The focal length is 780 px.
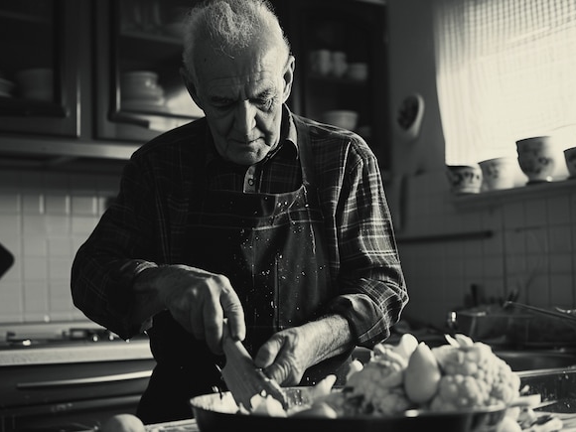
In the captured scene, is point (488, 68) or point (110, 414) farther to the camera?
point (488, 68)

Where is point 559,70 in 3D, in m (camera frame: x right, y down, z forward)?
(0.85, -0.46, 2.43)

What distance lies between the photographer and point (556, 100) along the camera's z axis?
243 cm

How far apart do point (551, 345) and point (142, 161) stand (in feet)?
4.39

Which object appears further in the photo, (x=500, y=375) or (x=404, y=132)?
(x=404, y=132)

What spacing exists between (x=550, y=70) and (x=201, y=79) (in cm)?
144

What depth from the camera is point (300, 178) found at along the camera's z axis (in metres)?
1.57

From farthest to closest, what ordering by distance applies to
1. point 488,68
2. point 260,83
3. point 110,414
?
point 488,68, point 110,414, point 260,83

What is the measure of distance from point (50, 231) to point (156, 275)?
5.36 ft

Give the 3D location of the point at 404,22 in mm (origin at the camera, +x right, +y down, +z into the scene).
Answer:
(472, -784, 3144)

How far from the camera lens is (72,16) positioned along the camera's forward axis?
2491 mm

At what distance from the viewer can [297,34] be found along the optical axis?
9.55 ft

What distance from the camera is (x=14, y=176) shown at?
270 centimetres

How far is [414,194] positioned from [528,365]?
102 cm

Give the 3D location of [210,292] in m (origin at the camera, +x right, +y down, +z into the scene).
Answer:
(-0.11, 0.11, 1.08)

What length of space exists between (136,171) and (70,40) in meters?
1.09

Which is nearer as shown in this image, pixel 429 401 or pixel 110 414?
pixel 429 401

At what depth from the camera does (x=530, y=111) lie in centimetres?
252

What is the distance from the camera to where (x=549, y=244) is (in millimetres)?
2467

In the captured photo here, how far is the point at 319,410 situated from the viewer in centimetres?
80

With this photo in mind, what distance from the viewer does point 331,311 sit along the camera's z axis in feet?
4.42

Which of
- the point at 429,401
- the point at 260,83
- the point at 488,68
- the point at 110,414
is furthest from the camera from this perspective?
the point at 488,68

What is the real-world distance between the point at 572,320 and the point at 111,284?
1129 millimetres
